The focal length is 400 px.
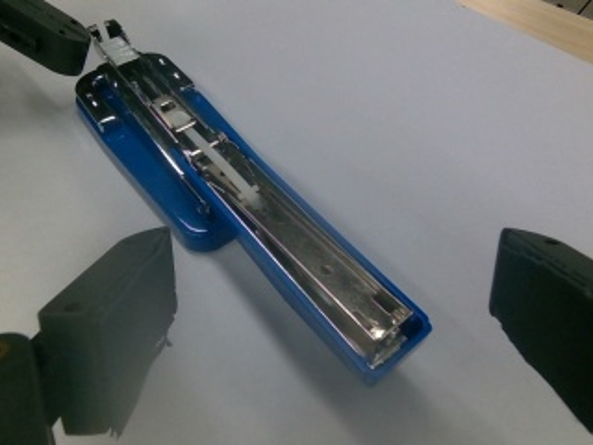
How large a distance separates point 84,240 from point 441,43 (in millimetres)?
241

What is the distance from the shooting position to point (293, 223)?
0.431 ft

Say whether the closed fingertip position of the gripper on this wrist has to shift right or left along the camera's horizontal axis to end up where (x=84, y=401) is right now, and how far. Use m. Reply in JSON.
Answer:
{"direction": "left", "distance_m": 0.042}

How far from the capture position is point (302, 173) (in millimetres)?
194

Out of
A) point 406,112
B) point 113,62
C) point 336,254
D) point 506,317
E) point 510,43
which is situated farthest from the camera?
point 510,43

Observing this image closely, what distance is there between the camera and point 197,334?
0.478ft

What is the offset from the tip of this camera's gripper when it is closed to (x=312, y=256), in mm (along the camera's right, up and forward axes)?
(-4, -4, 10)

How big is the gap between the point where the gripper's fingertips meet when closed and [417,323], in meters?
0.03

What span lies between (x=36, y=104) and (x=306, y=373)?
0.21 meters

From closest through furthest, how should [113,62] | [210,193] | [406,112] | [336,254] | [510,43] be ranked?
[336,254] < [210,193] < [113,62] < [406,112] < [510,43]

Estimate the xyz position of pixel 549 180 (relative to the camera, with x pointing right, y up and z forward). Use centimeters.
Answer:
(12.0, 2.0, 19.0)

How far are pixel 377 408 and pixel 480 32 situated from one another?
254mm

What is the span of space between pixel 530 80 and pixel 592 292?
0.21 m

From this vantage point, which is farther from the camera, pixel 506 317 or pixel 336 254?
pixel 336 254

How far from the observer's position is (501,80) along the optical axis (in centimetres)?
23.7

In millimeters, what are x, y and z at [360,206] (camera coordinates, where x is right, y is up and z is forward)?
(29, 7, 181)

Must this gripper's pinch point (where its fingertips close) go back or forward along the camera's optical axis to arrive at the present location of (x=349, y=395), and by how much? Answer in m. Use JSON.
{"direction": "forward", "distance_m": 0.021}

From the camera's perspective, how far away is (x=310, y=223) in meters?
0.13

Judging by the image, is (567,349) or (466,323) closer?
(567,349)

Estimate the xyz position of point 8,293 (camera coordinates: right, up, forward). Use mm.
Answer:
(-112, -28, 156)

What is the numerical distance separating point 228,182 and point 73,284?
0.265 ft

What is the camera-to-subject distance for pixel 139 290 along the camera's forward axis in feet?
0.25

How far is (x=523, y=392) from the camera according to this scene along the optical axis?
13.4 cm

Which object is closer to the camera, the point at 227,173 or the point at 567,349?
the point at 567,349

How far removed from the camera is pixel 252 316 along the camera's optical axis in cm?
15.0

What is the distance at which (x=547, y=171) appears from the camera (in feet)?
0.63

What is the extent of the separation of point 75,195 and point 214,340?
0.329 feet
